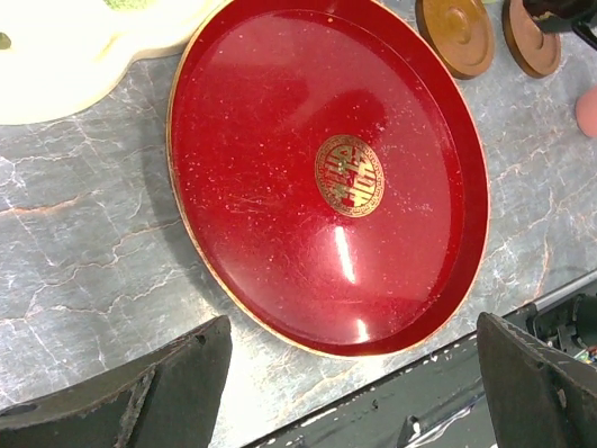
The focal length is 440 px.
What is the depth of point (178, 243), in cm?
29.1
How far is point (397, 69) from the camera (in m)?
0.414
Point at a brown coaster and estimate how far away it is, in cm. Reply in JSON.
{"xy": [455, 27], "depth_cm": 46.3}
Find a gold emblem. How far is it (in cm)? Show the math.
Location: (347, 168)
Edges: (349, 135), (349, 216)
Size in the image = 216 − 135 = 81 px
Real size ≈ 7.0 cm
Distance = focal length × real size / size in the image = 440 × 7.0 / 81 = 38.0 cm
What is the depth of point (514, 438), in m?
0.116
